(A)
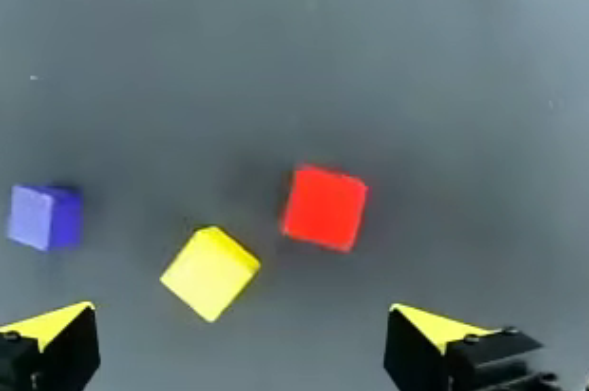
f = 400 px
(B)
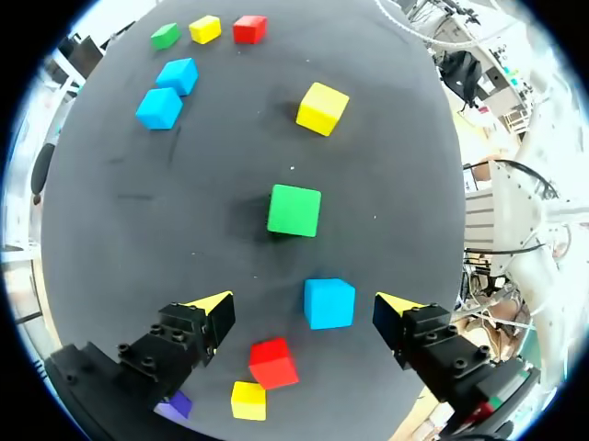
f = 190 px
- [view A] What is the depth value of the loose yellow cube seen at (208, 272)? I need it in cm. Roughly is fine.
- approx. 17 centimetres
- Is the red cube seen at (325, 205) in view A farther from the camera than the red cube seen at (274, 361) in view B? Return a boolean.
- true
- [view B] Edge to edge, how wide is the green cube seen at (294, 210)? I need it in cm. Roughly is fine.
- approx. 3 centimetres
